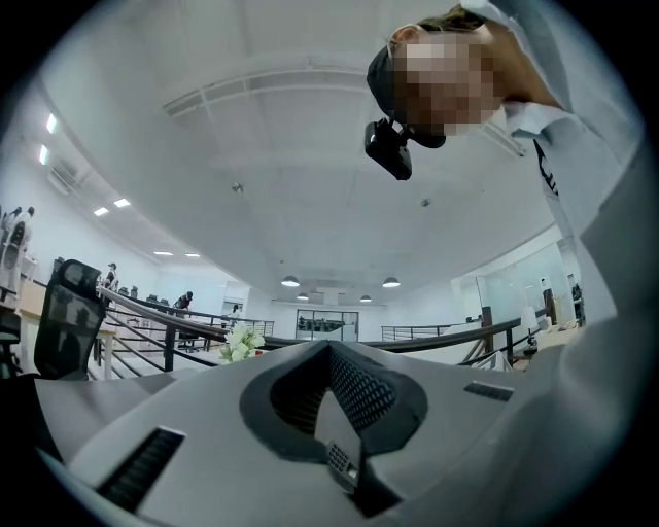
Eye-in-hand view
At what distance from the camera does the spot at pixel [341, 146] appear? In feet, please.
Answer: 6.7 feet
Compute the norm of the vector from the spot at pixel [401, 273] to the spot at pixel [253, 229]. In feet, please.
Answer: 17.0 feet
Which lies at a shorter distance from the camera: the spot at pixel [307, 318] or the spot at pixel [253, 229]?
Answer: the spot at pixel [253, 229]
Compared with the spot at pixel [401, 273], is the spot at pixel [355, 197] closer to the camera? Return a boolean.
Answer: true
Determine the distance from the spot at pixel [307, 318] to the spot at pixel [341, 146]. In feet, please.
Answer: 19.9 feet
